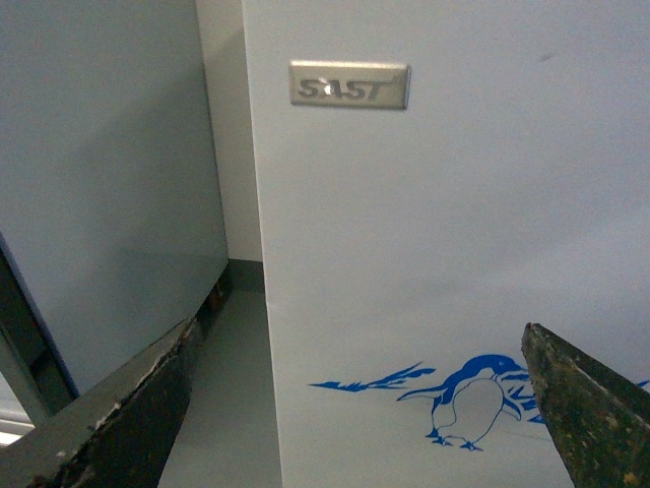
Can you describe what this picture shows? Two dark, worn gripper fingers reach toward a pale upright panel with a metal badge and a blue penguin drawing, next to a gap beside another pale panel.
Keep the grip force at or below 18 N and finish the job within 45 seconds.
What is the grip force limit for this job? 18 N
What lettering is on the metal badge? SAST
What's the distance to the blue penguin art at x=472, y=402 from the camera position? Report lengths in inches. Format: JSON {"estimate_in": 14.5}
